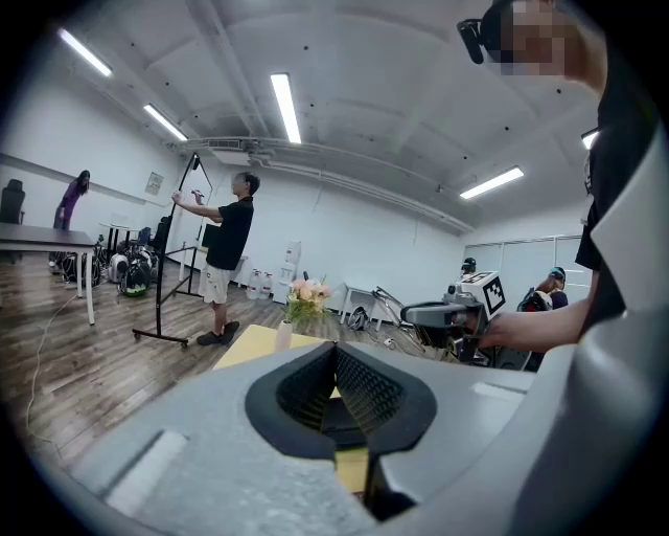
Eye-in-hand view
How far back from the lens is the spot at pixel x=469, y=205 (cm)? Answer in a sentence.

The camera is separated from the spot at pixel x=469, y=205 by 340.4 centimeters.

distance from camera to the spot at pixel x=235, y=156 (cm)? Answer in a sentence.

The spot at pixel x=235, y=156 sits 286.8 centimeters from the camera.

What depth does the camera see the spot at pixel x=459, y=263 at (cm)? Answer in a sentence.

The spot at pixel x=459, y=263 appears at a camera distance of 372.7 centimeters.

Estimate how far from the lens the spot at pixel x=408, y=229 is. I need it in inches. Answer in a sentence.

In this image, the depth of the spot at pixel x=408, y=229 is roughly 144.9 inches.

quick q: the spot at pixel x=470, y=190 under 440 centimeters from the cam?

yes

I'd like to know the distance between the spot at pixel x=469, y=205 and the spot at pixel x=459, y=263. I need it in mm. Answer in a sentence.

The 3D distance between the spot at pixel x=469, y=205 and the spot at pixel x=459, y=263 comes to 1637 millimeters.

